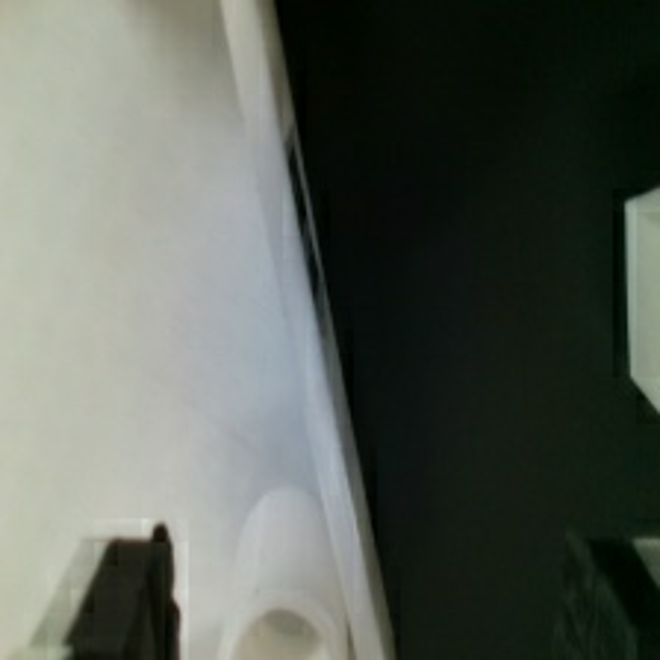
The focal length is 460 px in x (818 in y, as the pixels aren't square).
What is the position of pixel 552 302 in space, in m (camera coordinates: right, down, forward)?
(0.060, -0.004, 0.129)

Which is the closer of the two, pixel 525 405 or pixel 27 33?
pixel 27 33

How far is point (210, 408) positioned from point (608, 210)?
113mm

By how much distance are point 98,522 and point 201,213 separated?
0.065 m

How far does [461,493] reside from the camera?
0.141 m

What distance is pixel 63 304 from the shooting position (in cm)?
12.7

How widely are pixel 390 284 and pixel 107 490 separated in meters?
0.090

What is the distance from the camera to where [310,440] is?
136mm

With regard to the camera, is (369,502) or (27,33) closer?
(27,33)

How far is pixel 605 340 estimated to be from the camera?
0.131 m

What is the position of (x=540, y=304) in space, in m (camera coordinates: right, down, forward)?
(0.057, -0.003, 0.129)

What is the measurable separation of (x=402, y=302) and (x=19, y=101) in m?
0.102

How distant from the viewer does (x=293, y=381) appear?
132 mm

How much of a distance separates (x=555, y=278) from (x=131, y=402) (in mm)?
120

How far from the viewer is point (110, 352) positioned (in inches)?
5.12

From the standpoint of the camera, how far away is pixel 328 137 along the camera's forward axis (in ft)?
0.392

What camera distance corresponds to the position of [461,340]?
0.131 m

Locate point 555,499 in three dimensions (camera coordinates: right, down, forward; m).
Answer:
(0.067, 0.030, 0.142)

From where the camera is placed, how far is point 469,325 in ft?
0.427
